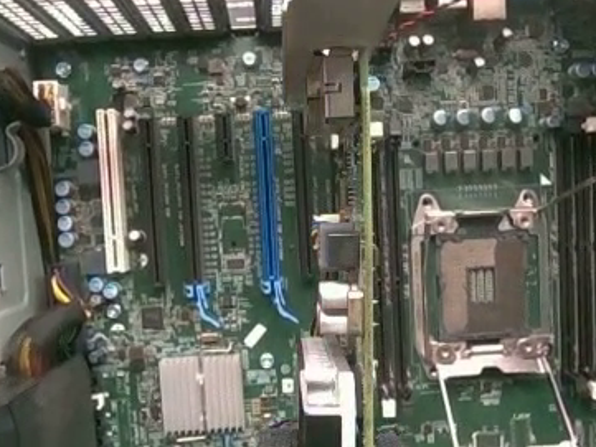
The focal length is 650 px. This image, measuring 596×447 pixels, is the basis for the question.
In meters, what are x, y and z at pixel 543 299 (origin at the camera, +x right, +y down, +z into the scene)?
(0.137, 0.042, 0.361)

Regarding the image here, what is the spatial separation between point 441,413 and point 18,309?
0.23 meters

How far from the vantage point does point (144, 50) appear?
354 millimetres

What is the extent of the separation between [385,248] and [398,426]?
3.96 inches

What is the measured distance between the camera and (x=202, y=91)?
13.97 inches

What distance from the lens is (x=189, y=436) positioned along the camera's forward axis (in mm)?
352

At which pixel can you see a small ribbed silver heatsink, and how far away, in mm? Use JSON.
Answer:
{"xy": [200, 396], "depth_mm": 352}

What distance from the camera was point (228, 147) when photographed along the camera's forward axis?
349 mm

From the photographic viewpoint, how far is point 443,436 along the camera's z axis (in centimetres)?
36.1

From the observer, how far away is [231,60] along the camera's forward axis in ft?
1.17

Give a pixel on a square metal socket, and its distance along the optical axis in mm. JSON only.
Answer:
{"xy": [482, 286], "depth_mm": 359}

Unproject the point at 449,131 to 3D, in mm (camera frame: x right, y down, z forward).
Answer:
(83, -50, 358)

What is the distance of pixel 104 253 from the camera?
35.1 cm

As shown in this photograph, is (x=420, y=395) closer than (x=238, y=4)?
No

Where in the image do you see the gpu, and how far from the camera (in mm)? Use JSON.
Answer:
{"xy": [337, 396], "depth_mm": 130}

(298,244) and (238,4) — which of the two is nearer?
(238,4)

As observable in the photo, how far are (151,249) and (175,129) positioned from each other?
0.218 feet

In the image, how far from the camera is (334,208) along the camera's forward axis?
356 mm

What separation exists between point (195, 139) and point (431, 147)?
12.8cm
